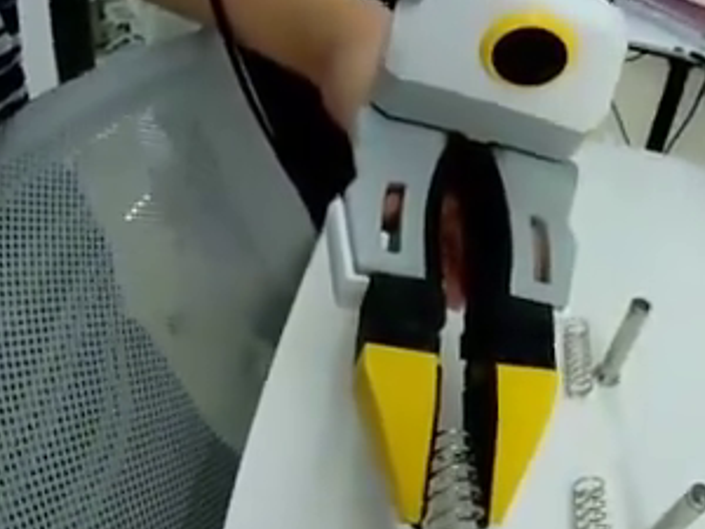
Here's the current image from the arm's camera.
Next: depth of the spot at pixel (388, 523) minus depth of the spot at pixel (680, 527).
The gap is 5.3 cm.
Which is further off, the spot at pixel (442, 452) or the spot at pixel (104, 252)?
The spot at pixel (104, 252) sits farther back.
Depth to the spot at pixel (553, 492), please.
Close to 20.1 cm.
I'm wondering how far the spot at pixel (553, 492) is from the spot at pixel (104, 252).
Straight line: 24.8 cm.
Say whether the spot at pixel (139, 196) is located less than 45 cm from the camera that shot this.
yes
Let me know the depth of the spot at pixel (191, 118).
Maybe 29.0 cm.
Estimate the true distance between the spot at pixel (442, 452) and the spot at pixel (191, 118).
My estimate is 24.9 cm.
